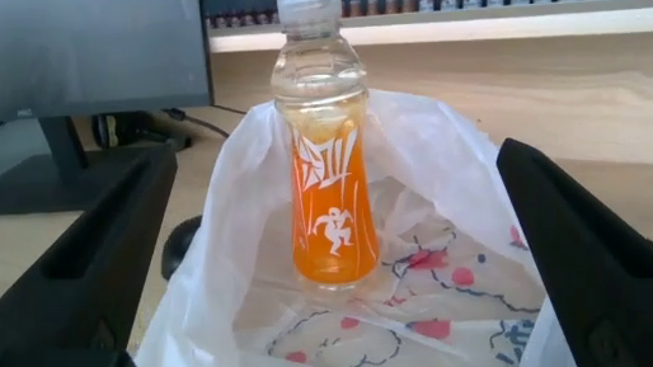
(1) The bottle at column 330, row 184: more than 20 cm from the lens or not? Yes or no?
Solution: yes
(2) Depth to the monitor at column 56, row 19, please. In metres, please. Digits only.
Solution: 0.499
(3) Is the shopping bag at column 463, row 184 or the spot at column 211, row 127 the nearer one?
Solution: shopping bag at column 463, row 184
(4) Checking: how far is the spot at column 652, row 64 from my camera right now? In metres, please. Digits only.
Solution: 0.449
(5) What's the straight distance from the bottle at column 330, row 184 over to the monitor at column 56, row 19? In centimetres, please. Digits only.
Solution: 44.8
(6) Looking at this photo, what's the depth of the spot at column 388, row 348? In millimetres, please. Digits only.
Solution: 289
